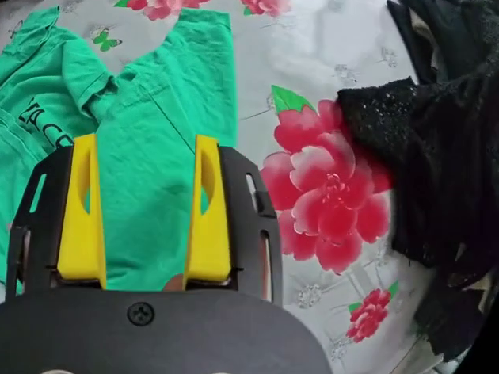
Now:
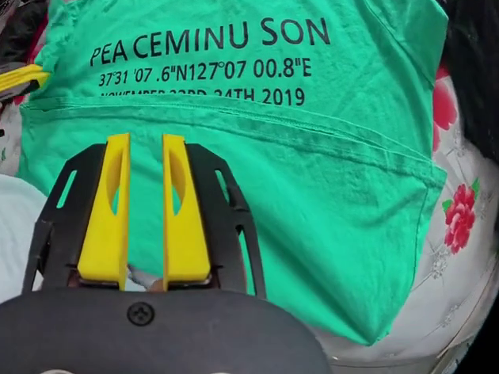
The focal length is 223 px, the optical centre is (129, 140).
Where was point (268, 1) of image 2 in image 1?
[214, 79]
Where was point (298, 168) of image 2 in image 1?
hidden
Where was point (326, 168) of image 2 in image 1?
hidden
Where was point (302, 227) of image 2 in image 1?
hidden
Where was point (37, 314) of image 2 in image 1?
on the gripper
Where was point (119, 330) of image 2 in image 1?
on the gripper
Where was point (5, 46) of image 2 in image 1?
out of view
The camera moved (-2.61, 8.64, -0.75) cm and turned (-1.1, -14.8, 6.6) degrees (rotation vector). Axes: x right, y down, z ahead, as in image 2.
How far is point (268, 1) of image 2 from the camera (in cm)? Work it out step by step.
Match in image 1: (214, 79)
Lens distortion: too large to triangulate
Depth ≈ 22.1 cm
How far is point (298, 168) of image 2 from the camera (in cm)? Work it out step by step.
Match in image 1: hidden, so can't triangulate
Depth ≈ 18.6 cm
